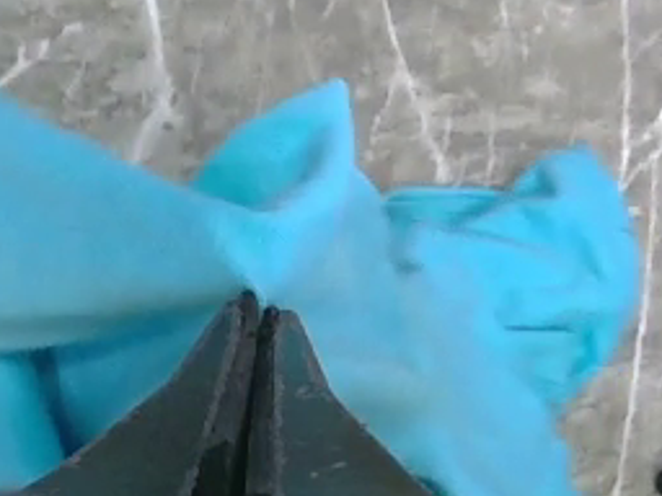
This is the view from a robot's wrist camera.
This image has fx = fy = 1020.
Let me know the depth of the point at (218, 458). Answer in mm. roughly 90 mm
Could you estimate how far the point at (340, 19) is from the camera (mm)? roughly 436 mm
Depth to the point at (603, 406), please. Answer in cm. roughly 47.1 cm
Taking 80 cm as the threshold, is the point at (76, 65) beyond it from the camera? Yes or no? no
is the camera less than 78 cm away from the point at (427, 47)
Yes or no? yes
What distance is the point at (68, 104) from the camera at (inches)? roughly 14.9 in
